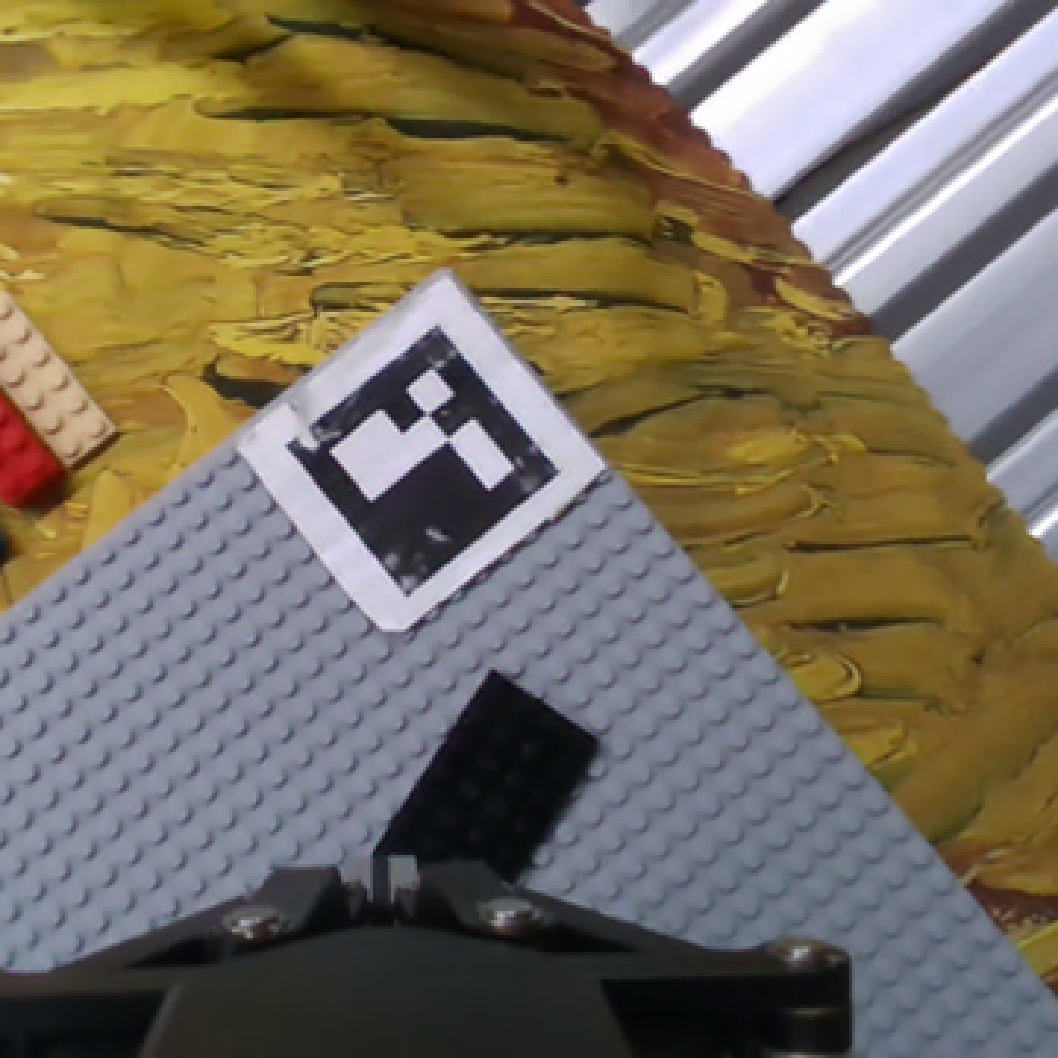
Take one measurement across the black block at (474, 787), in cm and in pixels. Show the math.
Actual span ~ 3.3 cm
Edges: (432, 760), (549, 835)
Apparent span = sqrt((549 - 432)**2 + (835 - 760)**2) = 139 px
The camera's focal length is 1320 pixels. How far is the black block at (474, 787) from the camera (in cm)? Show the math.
Distance from the camera = focal length * actual span / apparent span = 1320 * 3.3 / 139 = 31.3 cm
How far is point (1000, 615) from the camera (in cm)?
32.9
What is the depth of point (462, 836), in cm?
32.3
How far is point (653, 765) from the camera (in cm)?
32.7
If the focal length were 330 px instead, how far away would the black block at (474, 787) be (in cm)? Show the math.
Distance from the camera = focal length * actual span / apparent span = 330 * 3.3 / 139 = 7.8 cm
